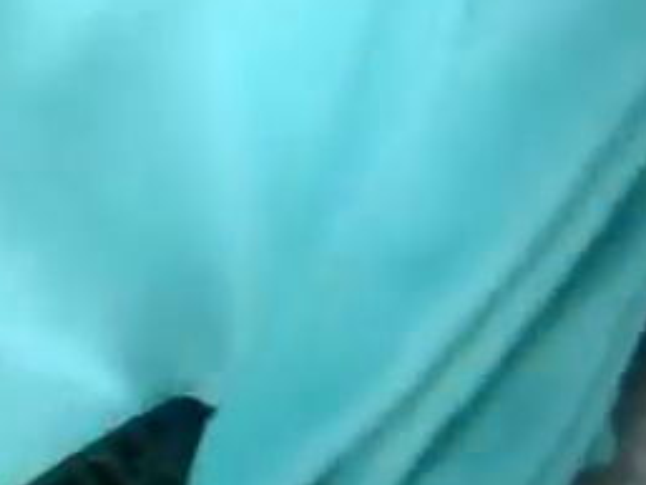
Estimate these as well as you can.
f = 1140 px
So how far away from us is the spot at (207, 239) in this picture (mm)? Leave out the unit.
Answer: 110
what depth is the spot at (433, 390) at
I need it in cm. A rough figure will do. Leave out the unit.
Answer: 11
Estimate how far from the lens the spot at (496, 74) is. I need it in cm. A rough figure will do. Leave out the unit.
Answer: 9
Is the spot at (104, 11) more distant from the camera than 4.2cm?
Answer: Yes.
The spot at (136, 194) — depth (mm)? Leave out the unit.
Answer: 108
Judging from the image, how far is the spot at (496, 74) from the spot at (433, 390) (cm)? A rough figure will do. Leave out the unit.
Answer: 3
